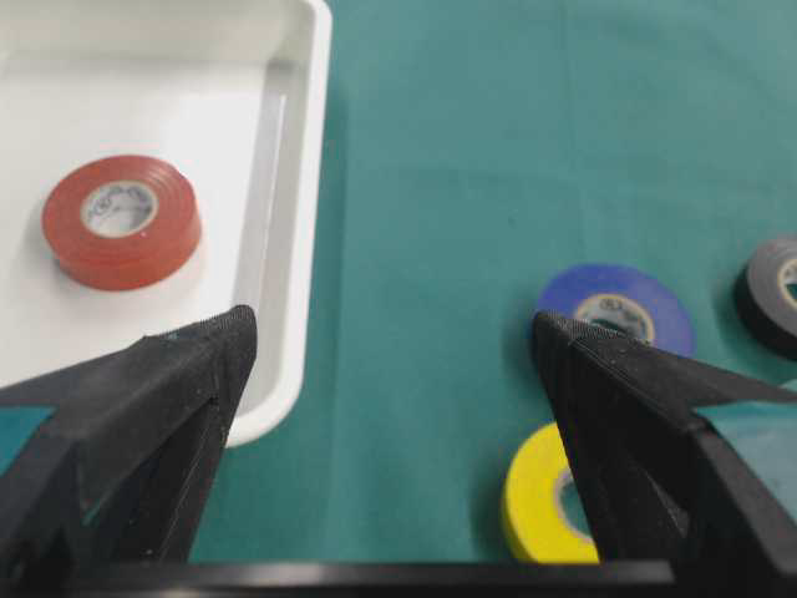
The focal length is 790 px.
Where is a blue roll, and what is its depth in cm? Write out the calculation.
Pixel: (615, 298)
Opposite edges: (554, 279), (690, 322)
Span in pixels = √((690 − 554)² + (322 − 279)²) = 143 px
Actual span ≈ 6.6 cm
Depth = focal length × actual span ÷ span in pixels = 790 × 6.6 ÷ 143 = 36.5 cm
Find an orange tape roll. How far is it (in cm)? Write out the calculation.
Pixel: (120, 221)
Opposite edges: (47, 241), (194, 204)
Span in pixels = √((194 − 47)² + (241 − 204)²) = 152 px
Actual span ≈ 7.1 cm
Depth = focal length × actual span ÷ span in pixels = 790 × 7.1 ÷ 152 = 36.9 cm
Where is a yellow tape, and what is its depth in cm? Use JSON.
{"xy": [538, 532], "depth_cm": 30.9}
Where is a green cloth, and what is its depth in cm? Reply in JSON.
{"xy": [513, 142], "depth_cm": 45.8}
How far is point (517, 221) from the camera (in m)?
0.424
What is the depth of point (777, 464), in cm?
9.0
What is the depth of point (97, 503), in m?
0.094
